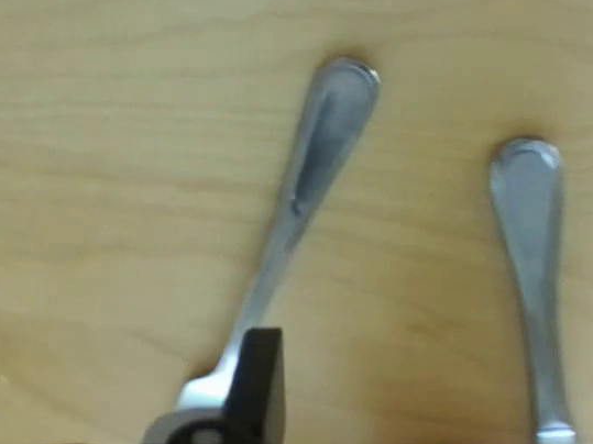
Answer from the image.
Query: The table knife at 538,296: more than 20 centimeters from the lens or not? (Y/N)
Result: Y
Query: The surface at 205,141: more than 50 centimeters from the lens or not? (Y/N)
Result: N
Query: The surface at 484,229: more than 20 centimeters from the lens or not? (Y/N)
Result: Y
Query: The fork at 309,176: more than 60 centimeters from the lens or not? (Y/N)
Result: N
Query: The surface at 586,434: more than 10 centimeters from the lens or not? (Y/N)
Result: Y
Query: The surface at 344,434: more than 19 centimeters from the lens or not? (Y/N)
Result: Y
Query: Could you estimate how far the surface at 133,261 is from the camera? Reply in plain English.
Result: The distance from the camera to the surface at 133,261 is 32 centimeters.
